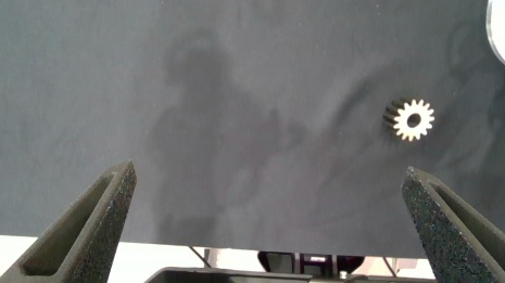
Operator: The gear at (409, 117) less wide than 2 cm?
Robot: No.
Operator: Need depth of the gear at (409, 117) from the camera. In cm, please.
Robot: Around 36 cm.
